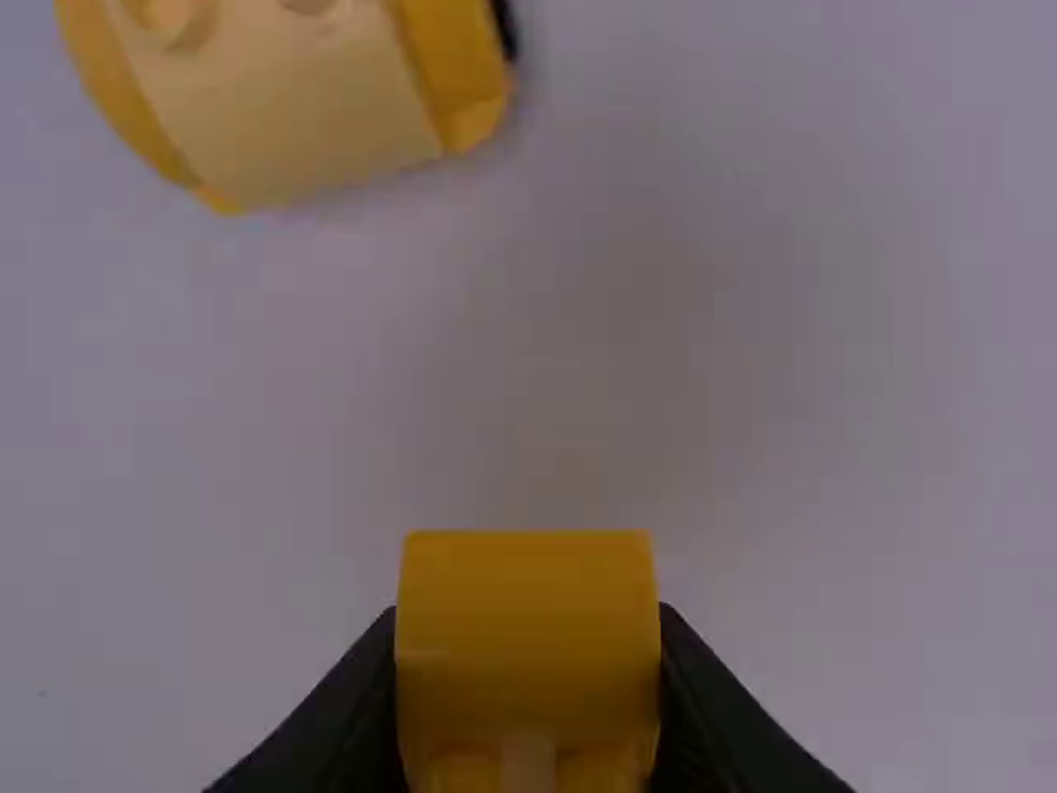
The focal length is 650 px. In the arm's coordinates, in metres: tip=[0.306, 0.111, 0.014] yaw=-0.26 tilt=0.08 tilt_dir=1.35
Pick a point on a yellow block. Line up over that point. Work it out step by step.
Yellow block: pixel (529, 635)
Spot straight below the gripper: (535, 641)
Offset right in the image ≈ -0.001 m
Offset up in the image ≈ 0.013 m
Image right, in the arm's axes = (cos(yaw), sin(yaw)) = (cos(-0.26), sin(-0.26)) = (0.966, -0.257)
Image up, in the arm's axes = (-sin(yaw), cos(yaw)) = (0.257, 0.966)
Move = offset right × image right + offset up × image up = -0.001 × (0.966, -0.257) + 0.013 × (0.257, 0.966) = (0.002, 0.013) m
New position = tip + move = (0.306, 0.111) + (0.002, 0.013) = (0.308, 0.124) m
Length of the move = √(0.002² + 0.013²) = 0.013 m
Lined up to begin with (within 0.02 m)? 0.013 < 0.02, so yes
